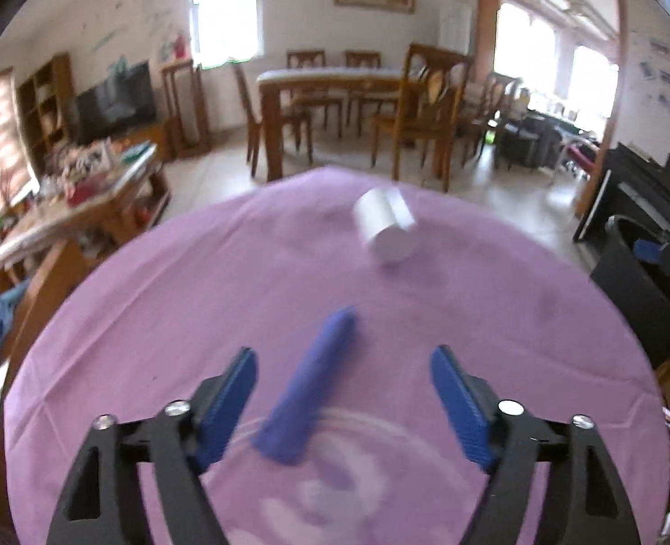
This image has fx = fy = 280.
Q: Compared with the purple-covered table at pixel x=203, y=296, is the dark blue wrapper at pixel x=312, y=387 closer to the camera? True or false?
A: true
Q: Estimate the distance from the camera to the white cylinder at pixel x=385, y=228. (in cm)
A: approx. 19.9 cm
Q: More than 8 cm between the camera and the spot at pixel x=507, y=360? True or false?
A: true
